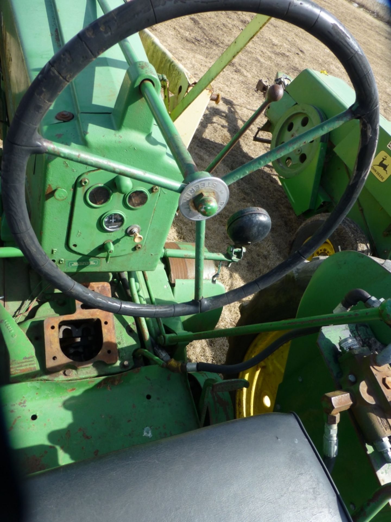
<question>For the log: distance between the rusty metal plate at (81, 317) and the hydraulic hose at (256, 357)? Round it.</question>
<answer>0.4 m</answer>
<question>Find the depth of the surface at (387, 392). Round it.</question>
<answer>1.2 m</answer>
<question>Need depth of the hydraulic fitting at (330, 439) from the camera. Round it.</question>
<answer>1.2 m</answer>
